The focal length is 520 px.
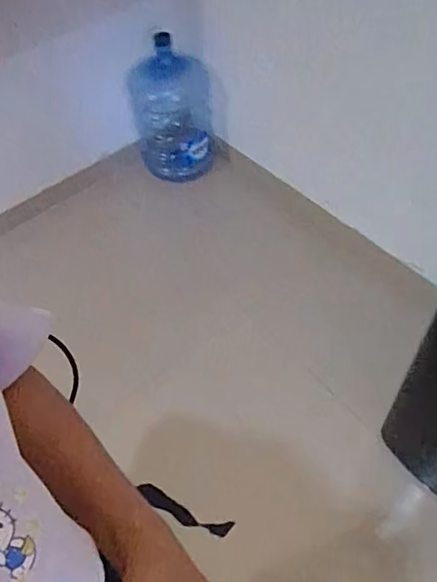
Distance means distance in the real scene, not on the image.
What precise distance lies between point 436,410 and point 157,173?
4.574ft

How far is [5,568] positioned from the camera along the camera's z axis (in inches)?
7.48

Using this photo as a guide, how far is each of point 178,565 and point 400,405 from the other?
0.96 metres

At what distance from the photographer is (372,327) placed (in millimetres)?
1302

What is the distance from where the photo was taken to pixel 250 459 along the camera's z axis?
1.48 meters

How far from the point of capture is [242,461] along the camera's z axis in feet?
4.86

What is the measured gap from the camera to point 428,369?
1036 millimetres

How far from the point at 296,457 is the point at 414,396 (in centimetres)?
45.8

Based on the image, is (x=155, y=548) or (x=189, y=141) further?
(x=189, y=141)

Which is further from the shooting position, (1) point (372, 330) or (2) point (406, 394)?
(1) point (372, 330)

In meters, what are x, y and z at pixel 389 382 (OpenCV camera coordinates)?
(0.434, 0.232, 1.327)

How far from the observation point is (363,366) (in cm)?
134.9

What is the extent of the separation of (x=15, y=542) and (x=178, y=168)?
1876 millimetres

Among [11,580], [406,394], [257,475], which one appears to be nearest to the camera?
[11,580]

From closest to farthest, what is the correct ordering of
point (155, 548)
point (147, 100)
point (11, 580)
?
point (11, 580) → point (155, 548) → point (147, 100)

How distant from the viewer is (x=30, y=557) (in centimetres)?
19.6

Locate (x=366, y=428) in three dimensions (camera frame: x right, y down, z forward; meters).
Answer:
(0.387, 0.361, 1.375)

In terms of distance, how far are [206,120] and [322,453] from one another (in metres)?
1.17

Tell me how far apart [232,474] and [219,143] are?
1.14 m

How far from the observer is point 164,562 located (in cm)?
27.5

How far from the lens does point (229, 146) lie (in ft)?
6.26

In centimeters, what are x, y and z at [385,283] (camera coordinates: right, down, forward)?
(40.3, -1.9, 125.7)

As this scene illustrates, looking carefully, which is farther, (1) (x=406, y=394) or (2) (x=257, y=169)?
(2) (x=257, y=169)
